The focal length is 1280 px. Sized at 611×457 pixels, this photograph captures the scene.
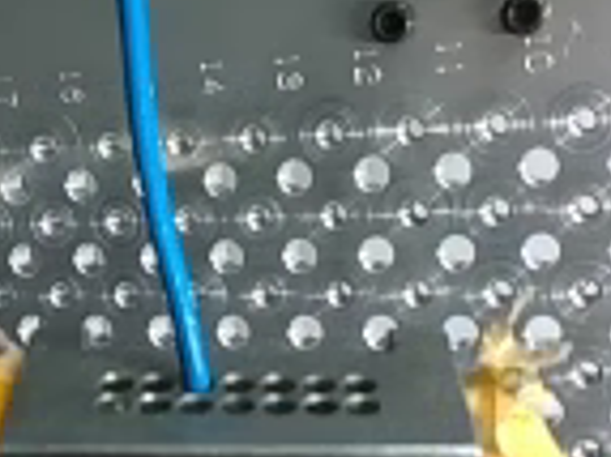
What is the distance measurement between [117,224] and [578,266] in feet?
0.396

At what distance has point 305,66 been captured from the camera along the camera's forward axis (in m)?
0.318

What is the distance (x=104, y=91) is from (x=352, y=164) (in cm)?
6.9

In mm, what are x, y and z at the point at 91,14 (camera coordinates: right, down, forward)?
(-55, -55, 332)

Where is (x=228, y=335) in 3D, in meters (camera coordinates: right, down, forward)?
(-0.020, 0.028, 0.337)

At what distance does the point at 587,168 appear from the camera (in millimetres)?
303

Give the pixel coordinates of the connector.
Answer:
(237, 437)

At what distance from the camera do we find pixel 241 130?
0.326m

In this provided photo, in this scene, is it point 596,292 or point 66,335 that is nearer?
point 596,292

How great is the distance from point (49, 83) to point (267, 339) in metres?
0.089

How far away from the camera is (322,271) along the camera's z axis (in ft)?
1.069

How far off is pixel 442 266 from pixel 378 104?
0.140ft

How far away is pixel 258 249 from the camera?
33.0 centimetres

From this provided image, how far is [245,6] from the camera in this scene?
0.320 metres

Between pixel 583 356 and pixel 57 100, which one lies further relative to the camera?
pixel 57 100

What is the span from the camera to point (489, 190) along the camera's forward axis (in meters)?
0.310

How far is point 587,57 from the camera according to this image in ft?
0.980
